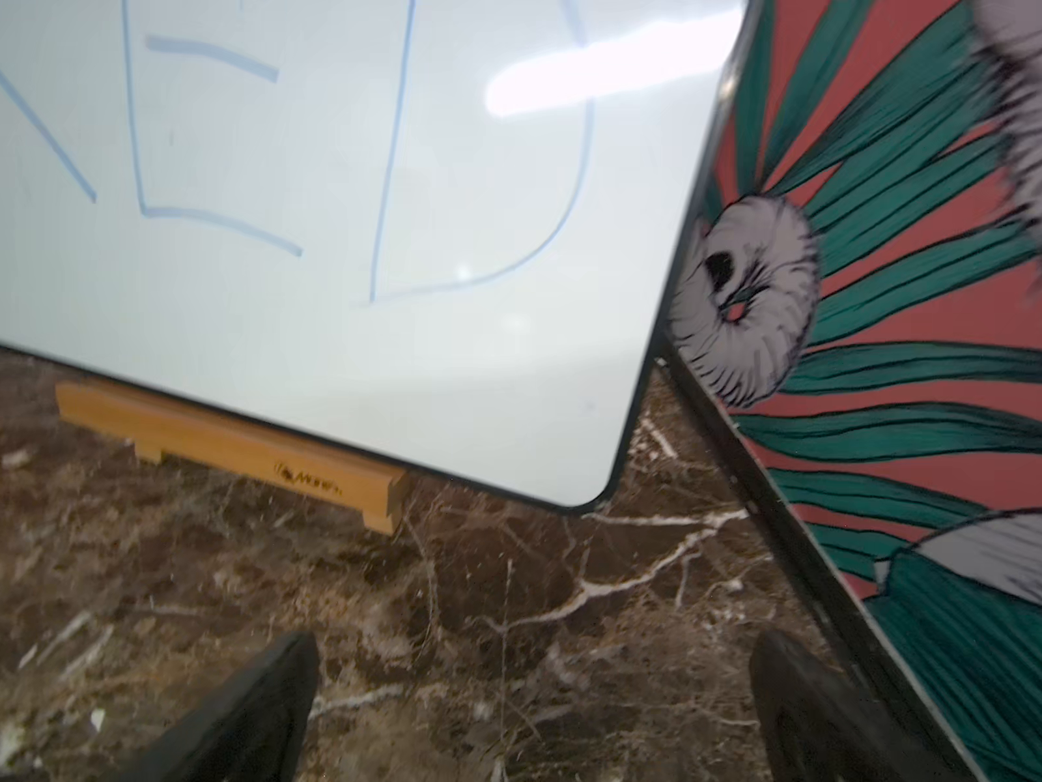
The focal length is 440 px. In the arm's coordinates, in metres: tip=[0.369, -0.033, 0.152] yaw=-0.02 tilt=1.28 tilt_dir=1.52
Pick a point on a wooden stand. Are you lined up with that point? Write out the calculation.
Wooden stand: pixel (165, 427)
Where the gripper would land, going straight down: (501, 779)
Offset right in the image ≈ -0.195 m
Offset up in the image ≈ 0.130 m
Image right, in the arm's axes = (cos(yaw), sin(yaw)) = (cos(-0.02), sin(-0.02)) = (1.000, -0.020)
Image up, in the arm's axes = (-sin(yaw), cos(yaw)) = (0.020, 1.000)
Move = offset right · image right + offset up · image up = -0.195 · (1.000, -0.020) + 0.130 · (0.020, 1.000) = (-0.192, 0.134) m
Target = tip + move = (0.369, -0.033) + (-0.192, 0.134) = (0.177, 0.101) m
Length of the move = √((-0.192)² + 0.134²) = 0.234 m
Lined up (within 0.02 m)? 0.234 ≥ 0.02, so no
